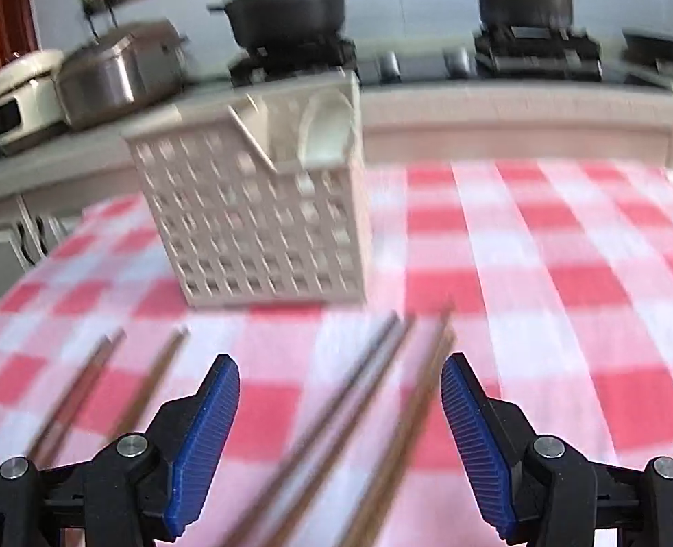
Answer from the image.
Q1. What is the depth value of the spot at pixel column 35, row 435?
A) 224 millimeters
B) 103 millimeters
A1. A

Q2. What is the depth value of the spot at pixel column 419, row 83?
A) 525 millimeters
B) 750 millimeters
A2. A

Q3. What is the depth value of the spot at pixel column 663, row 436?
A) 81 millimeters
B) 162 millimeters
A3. B

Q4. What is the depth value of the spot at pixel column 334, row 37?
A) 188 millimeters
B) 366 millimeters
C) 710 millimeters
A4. C

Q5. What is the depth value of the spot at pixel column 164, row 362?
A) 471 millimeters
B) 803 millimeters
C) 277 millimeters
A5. C

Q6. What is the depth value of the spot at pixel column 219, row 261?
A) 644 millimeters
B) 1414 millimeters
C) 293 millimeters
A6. C

